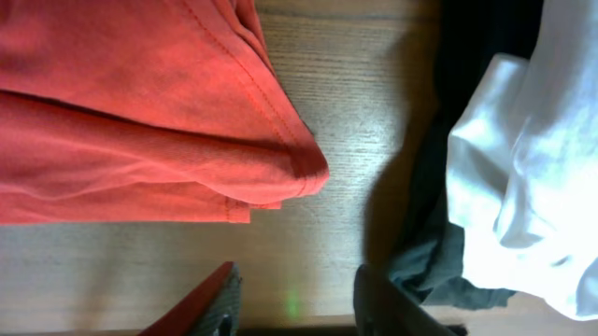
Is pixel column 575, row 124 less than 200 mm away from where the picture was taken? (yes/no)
yes
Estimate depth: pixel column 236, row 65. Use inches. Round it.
Around 5 in.
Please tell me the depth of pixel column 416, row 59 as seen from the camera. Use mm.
150 mm, roughly.
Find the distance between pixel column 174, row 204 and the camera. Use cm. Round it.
That's 18 cm.
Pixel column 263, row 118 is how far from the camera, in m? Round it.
Close to 0.15 m.
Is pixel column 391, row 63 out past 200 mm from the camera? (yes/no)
no
